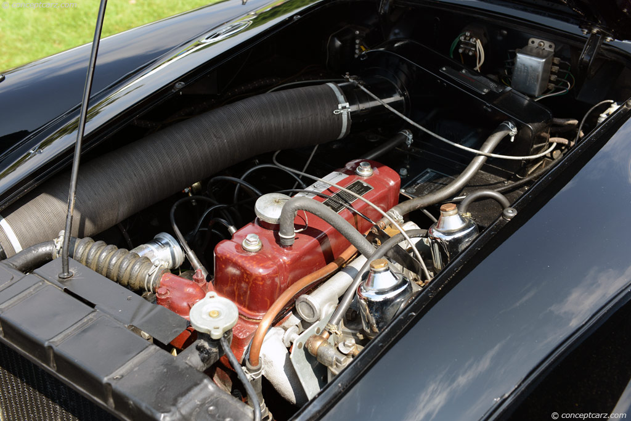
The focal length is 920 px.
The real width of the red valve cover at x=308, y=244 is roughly 0.14m.
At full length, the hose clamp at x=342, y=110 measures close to 0.11m.
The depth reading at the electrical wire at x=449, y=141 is 1.97m.
